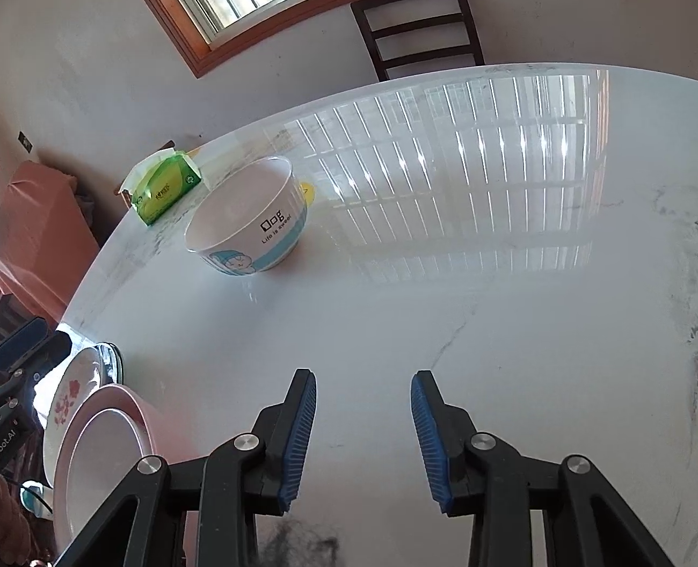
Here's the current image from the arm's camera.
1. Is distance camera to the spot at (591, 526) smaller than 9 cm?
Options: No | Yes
Yes
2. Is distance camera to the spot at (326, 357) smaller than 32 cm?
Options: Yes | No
Yes
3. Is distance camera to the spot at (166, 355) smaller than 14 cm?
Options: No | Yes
No
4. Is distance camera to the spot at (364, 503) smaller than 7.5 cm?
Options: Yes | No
No
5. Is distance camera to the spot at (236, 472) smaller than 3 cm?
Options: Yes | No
No
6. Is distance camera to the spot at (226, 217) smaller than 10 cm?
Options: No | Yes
No
